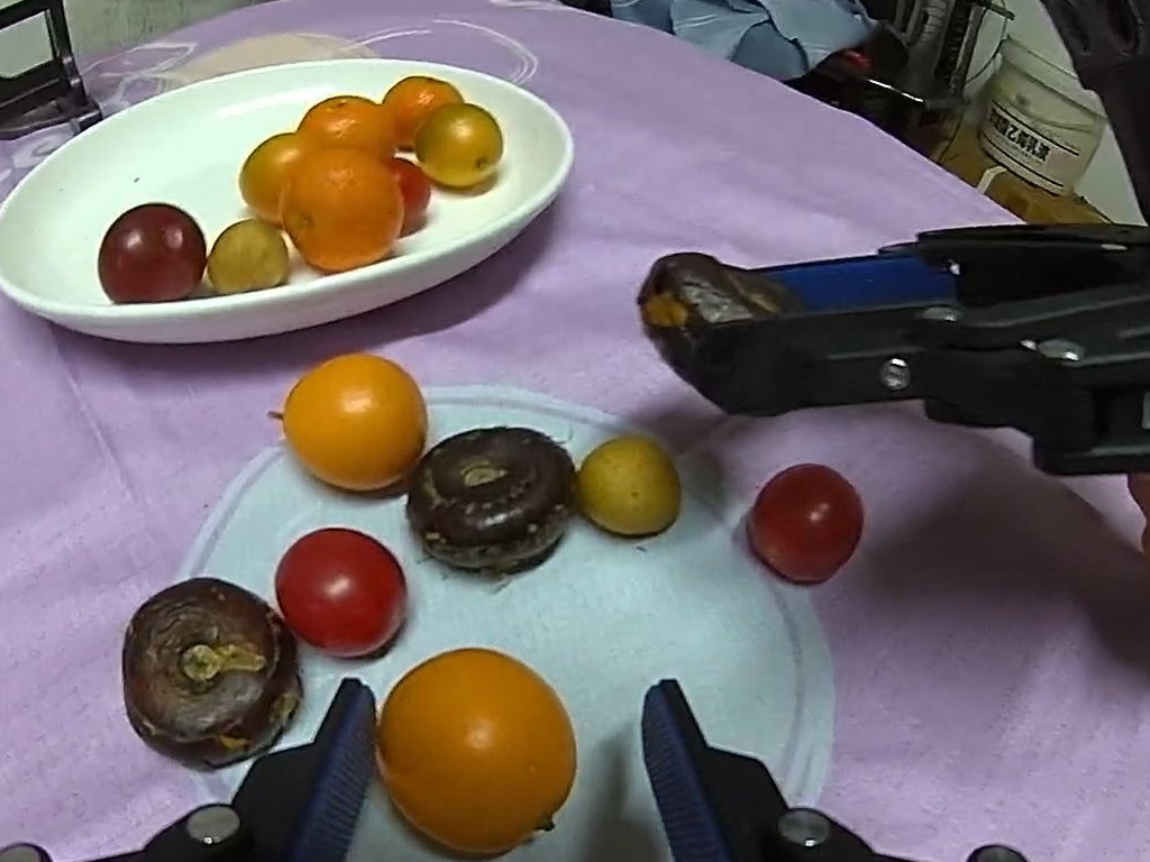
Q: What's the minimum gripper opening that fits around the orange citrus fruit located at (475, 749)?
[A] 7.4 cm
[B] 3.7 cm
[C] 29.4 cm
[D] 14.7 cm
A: B
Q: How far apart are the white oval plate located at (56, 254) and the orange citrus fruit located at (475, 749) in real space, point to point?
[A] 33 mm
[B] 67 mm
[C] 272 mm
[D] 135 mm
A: C
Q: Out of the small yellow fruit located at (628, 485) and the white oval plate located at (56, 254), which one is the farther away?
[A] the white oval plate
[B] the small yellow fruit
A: A
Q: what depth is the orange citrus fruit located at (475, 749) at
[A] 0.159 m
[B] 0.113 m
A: B
